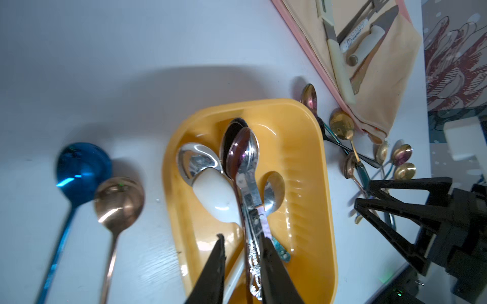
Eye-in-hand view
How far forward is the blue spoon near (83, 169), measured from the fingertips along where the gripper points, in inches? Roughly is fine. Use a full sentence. The along-axis distance from the fingertips to the blue spoon near (83, 169) works out to 2 in.
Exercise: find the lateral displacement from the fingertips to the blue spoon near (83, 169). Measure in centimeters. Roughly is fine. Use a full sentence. The lateral shift required before the jaws line up with the blue spoon near (83, 169) is 13 cm left.
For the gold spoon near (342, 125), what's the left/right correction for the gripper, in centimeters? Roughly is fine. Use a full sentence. The left/right gap between the gripper fingers and the gold spoon near (342, 125) measures 17 cm right.
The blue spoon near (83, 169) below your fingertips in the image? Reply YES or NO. NO.
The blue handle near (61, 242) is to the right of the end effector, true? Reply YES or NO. NO
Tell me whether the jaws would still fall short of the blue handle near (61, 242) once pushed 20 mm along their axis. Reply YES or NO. YES
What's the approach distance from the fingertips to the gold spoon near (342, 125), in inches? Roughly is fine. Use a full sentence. Measured along the approach axis, the fingertips are short of the gold spoon near (342, 125) by 8 in.
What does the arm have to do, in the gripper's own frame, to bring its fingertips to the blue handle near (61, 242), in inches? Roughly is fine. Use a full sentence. Using the gripper's own axes, the move from the fingertips to the blue handle near (61, 242) is 6 in left, 2 in down and 1 in forward.
